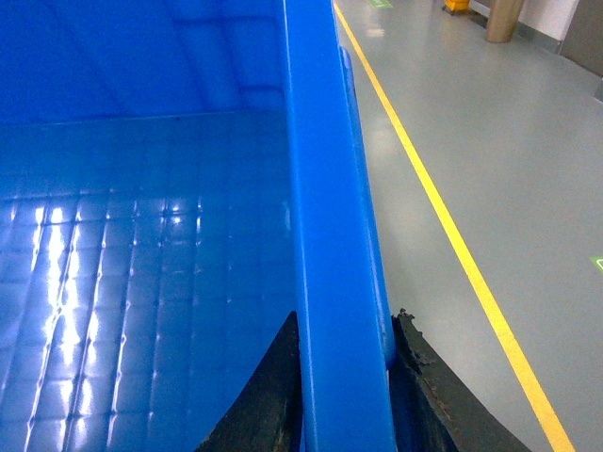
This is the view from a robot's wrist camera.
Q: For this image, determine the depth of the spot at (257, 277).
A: 24 centimeters
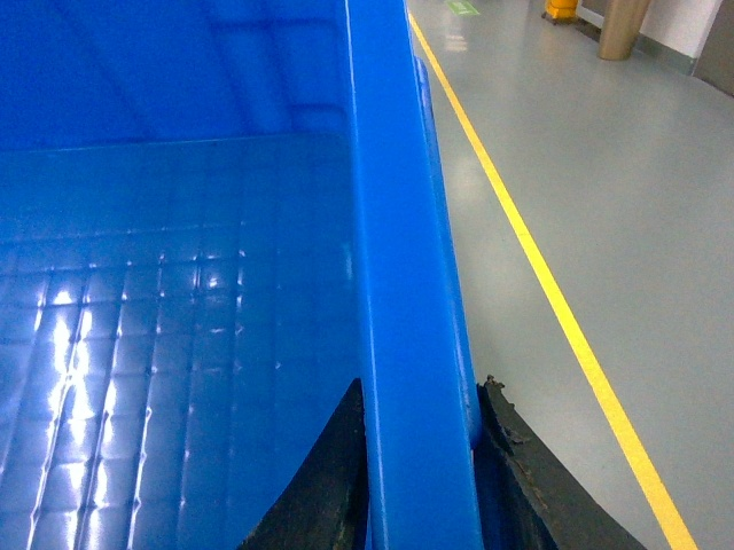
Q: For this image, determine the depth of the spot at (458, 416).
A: 7 centimeters
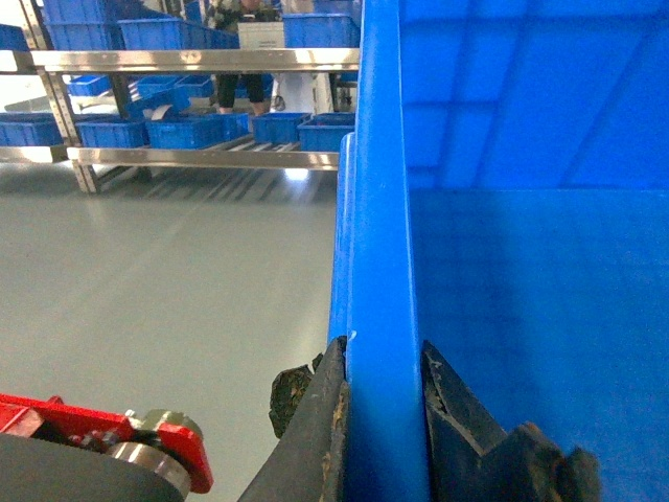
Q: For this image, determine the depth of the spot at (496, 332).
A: 26 centimeters
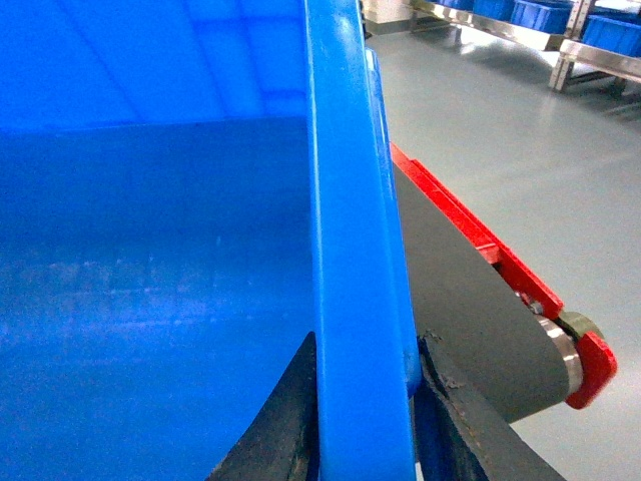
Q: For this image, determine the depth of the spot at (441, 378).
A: 8 centimeters
